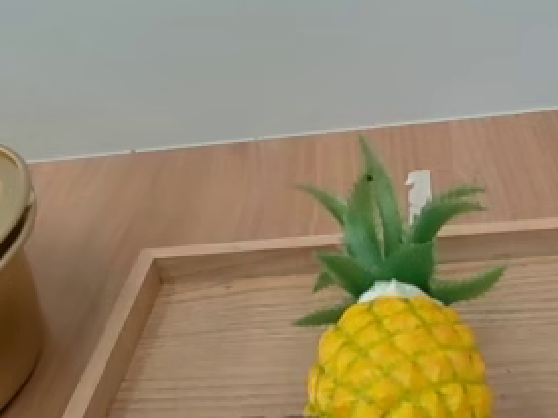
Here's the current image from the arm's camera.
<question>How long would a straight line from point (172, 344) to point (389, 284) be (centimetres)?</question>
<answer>~11.4 centimetres</answer>
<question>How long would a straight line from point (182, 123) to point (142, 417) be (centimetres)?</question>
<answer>~24.2 centimetres</answer>
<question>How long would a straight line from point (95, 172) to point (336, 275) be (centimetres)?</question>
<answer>~25.8 centimetres</answer>
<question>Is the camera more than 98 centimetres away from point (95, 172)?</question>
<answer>no</answer>
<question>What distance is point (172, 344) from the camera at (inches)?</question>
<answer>~12.9 inches</answer>
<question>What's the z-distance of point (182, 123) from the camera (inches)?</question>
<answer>~19.6 inches</answer>
